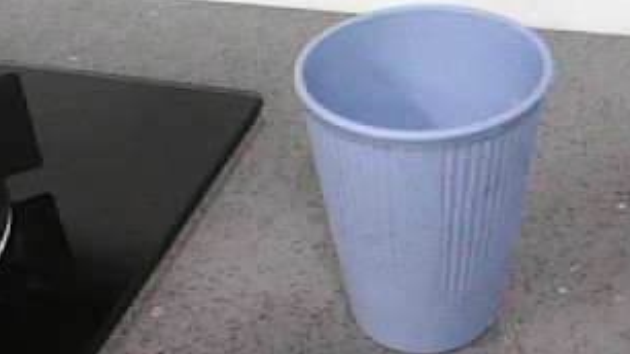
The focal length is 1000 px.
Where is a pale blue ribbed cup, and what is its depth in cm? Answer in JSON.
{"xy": [425, 93], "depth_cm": 36.5}
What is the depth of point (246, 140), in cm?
49.3
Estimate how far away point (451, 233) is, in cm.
32.5
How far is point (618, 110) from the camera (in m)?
0.483
